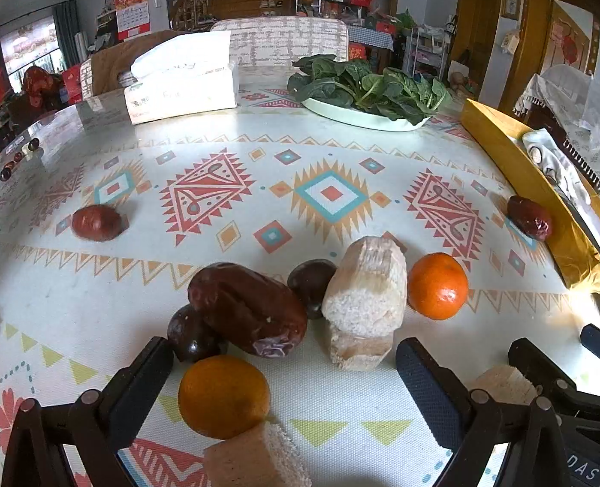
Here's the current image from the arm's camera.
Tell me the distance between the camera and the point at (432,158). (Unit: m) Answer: 0.230m
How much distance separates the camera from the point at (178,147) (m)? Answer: 0.222m
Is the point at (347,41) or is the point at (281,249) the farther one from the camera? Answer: The point at (347,41)
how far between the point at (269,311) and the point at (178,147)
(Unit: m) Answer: 0.208m
